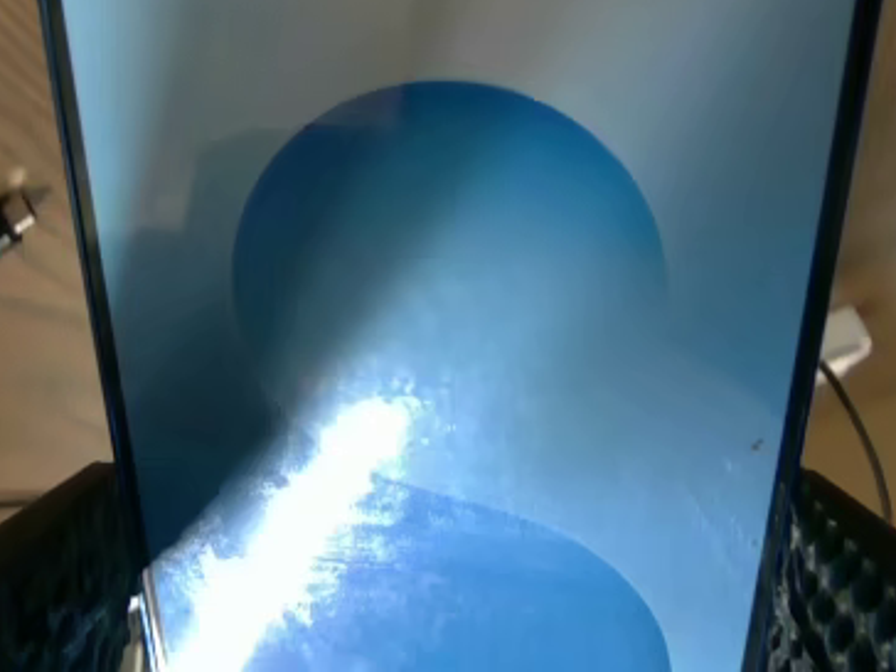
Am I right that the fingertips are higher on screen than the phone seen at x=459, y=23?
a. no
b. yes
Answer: a. no
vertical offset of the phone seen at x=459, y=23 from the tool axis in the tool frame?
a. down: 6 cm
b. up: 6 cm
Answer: b. up: 6 cm
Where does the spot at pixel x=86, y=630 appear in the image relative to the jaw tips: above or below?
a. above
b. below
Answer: b. below
